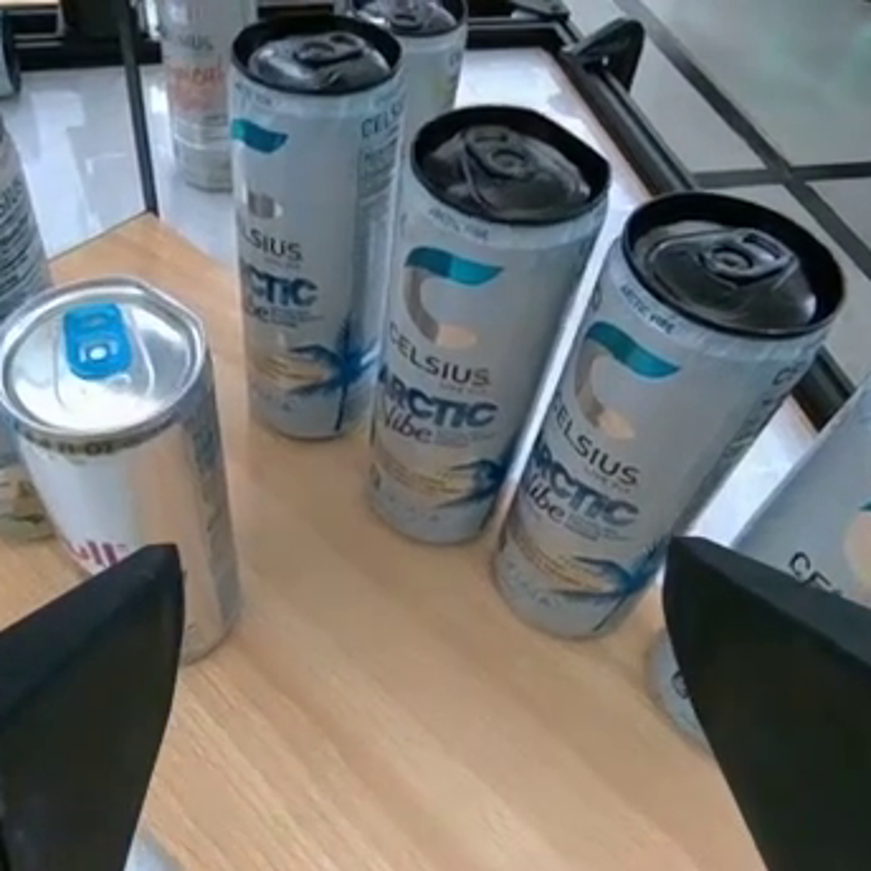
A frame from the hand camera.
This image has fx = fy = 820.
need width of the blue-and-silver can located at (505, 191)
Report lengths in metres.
0.051
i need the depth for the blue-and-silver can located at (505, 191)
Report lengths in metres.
0.213
